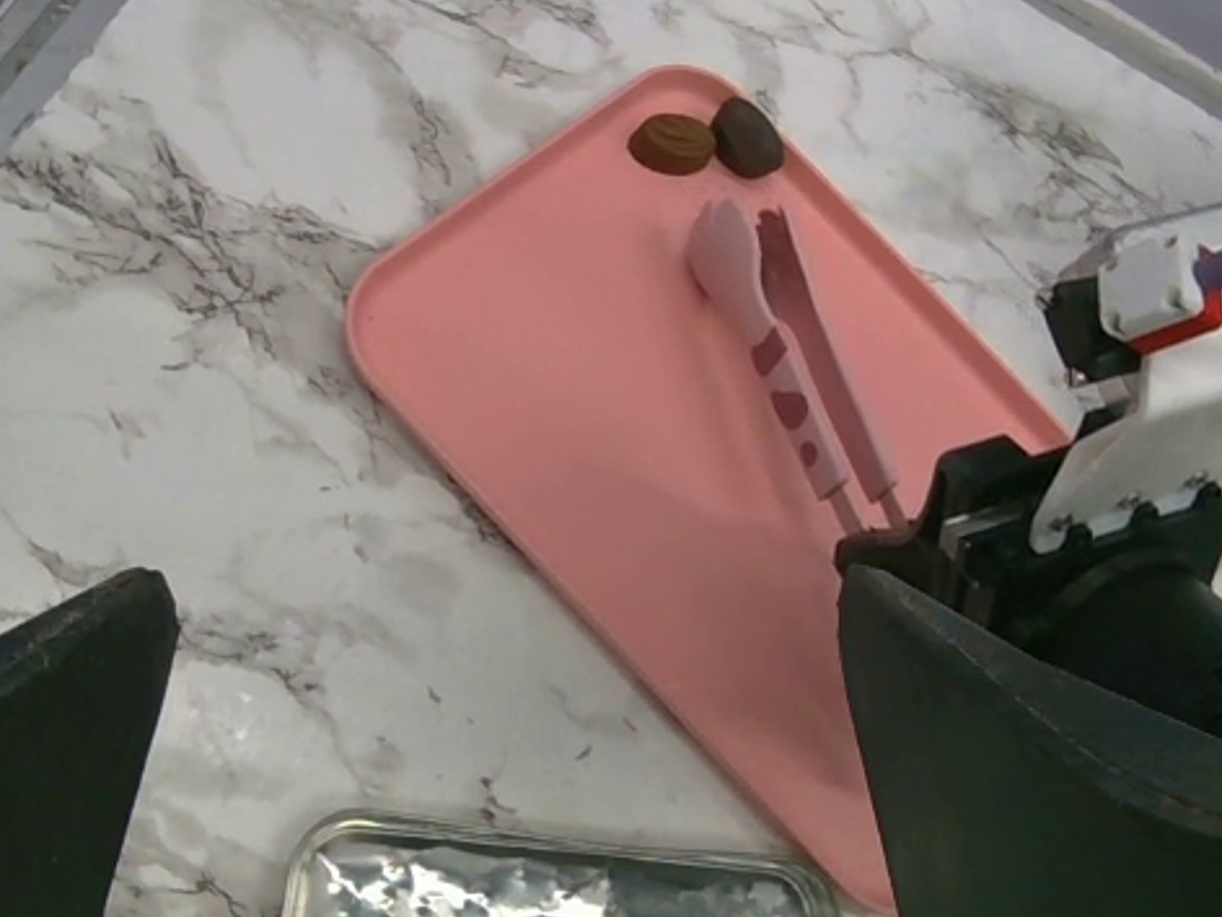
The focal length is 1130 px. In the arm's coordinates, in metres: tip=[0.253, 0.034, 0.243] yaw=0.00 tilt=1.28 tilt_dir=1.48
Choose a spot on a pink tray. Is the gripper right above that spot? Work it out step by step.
Pink tray: at (557, 366)
Spot straight below the gripper: (317, 780)
Gap right in the picture ≈ 0.080 m
Gap up in the picture ≈ 0.155 m
Picture right, in the arm's axes = (cos(yaw), sin(yaw)) = (cos(0.00), sin(0.00)) = (1.000, 0.000)
Picture up, in the arm's axes = (-sin(yaw), cos(yaw)) = (0.000, 1.000)
Move = gap right · picture right + gap up · picture up = 0.080 · (1.000, 0.000) + 0.155 · (0.000, 1.000) = (0.080, 0.155) m
Target = tip + move = (0.253, 0.034) + (0.080, 0.155) = (0.333, 0.189) m
Distance to move = √(0.080² + 0.155²) = 0.174 m
Lined up (within 0.02 m)? 0.174 ≥ 0.02, so no
